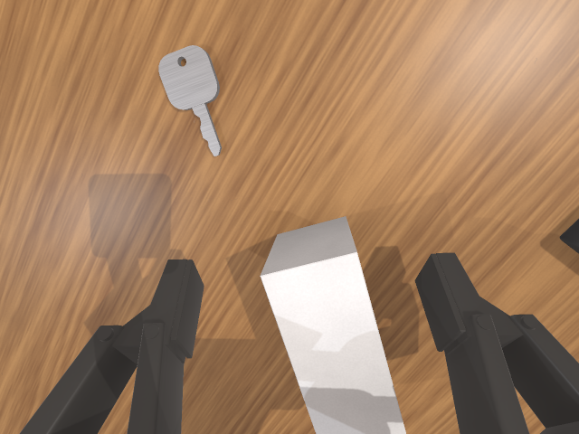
Operator: Depth check: is the key at pixel column 193, row 87 in front of the block at pixel column 331, row 330 from the camera's point of view? Answer yes or no.
Robot: No.
Operator: How far is the point at column 428, row 95 from where the picture was taken?
Robot: Approx. 13.4 cm.
Operator: So how far is the block at pixel column 331, row 330 from the key at pixel column 193, row 87?
Robot: Approx. 11.8 cm.
Operator: What depth would a depth sensor at the camera report for the point at column 161, row 28?
Robot: Approx. 13.7 cm.
Operator: Estimate how far from the lens the point at column 482, row 89 is.
Robot: Approx. 13.2 cm.
Operator: Can you tell how far the point at column 332, row 226 is from the camera?
Robot: Approx. 14.2 cm.
Operator: Distance of the point at column 437, row 225 from the lens?
Robot: Approx. 14.9 cm.
Operator: Calculate the distance from the point at column 437, row 225 to the point at column 332, row 226.
Robot: Approx. 5.2 cm.
